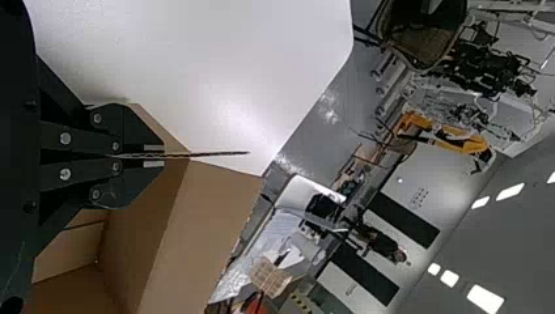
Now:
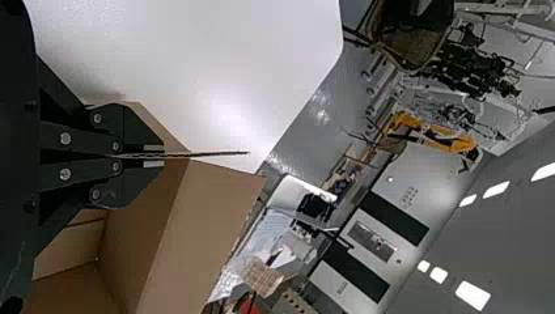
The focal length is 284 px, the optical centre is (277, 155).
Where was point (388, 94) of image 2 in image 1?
[398, 94]
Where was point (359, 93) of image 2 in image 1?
[368, 93]
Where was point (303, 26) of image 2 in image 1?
[312, 24]
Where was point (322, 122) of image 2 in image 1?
[331, 122]
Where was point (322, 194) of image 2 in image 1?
[331, 194]
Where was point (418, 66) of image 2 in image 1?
[429, 65]
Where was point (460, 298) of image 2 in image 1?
[472, 302]
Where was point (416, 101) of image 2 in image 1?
[427, 101]
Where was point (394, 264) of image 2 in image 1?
[404, 267]
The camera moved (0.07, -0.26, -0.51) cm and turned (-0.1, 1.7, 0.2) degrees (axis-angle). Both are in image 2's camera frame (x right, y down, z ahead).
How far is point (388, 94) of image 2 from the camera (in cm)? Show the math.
In image 1: (398, 94)
Lens distortion: small
With the camera's turn undone = (398, 94) rotated by (0.1, -1.7, -0.2) degrees = (388, 94)
Shift in x = 388 − 388 = 0 px, too small to triangulate
Depth by eye ≈ 426.3 cm
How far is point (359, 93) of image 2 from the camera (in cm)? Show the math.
In image 1: (368, 93)
Lens distortion: small
With the camera's turn undone = (368, 93) rotated by (0.1, -1.7, -0.2) degrees = (359, 93)
Shift in x = 359 − 359 = 0 px, too small to triangulate
Depth by eye ≈ 358.3 cm
